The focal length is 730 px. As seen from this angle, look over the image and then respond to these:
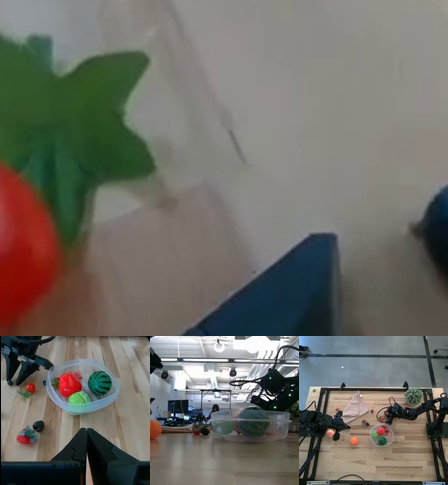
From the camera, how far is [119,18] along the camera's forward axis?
0.445 ft

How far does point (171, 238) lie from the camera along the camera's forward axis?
116mm

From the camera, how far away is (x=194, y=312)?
0.110 meters

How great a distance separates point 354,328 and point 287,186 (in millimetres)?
25

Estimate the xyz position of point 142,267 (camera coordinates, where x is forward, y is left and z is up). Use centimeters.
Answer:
(11.4, 1.1, -1.5)

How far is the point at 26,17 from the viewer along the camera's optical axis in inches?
5.43

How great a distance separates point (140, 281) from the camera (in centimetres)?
11.3

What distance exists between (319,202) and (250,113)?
0.80 inches

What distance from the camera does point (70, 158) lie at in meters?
0.124

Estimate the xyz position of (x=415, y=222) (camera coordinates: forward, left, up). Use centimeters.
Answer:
(11.2, -3.0, -0.9)

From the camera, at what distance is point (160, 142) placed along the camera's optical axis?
0.406ft

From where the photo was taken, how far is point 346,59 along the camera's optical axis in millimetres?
128

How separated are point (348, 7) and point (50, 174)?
5.9cm

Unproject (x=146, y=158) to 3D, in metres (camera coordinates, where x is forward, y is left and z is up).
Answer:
(0.122, 0.012, 0.002)

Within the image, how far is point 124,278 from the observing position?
114mm
